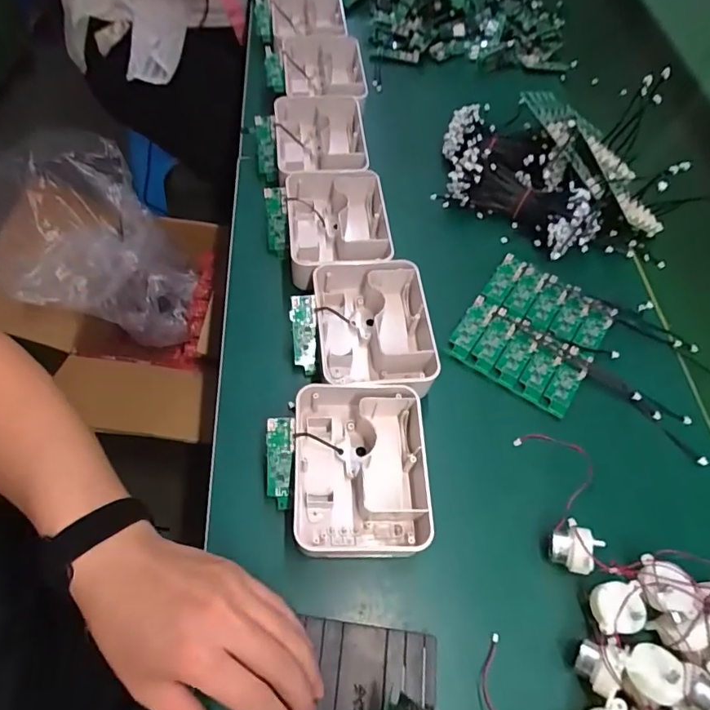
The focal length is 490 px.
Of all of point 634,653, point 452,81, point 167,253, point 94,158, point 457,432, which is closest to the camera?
point 634,653

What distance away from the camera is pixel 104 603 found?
0.27 meters

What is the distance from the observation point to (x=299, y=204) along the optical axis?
0.51 metres

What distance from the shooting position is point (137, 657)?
0.848ft

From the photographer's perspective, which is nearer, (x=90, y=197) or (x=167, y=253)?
(x=90, y=197)

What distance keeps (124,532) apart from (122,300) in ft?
2.45

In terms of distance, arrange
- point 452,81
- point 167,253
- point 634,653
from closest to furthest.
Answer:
point 634,653
point 452,81
point 167,253

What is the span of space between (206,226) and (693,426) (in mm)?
890

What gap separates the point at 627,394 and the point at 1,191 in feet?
3.15

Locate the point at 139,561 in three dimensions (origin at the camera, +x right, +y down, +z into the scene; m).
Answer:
(-0.133, 0.127, 0.284)

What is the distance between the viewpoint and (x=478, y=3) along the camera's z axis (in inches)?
27.41

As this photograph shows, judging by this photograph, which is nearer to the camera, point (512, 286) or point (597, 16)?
point (512, 286)

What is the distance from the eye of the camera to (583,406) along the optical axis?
44.5cm

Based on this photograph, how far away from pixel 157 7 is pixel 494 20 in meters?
0.56

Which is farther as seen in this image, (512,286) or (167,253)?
(167,253)

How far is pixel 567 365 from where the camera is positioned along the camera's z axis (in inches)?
18.22

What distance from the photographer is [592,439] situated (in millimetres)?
431

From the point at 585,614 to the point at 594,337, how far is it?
0.25 m

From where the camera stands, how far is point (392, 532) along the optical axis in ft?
1.21

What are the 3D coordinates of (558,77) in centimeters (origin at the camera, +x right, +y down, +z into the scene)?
(28.7, -39.4, 73.3)

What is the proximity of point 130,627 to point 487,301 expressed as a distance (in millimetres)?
405

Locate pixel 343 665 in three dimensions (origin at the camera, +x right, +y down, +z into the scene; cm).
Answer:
(-0.8, 21.1, 32.0)

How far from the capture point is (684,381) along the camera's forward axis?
1.551 ft
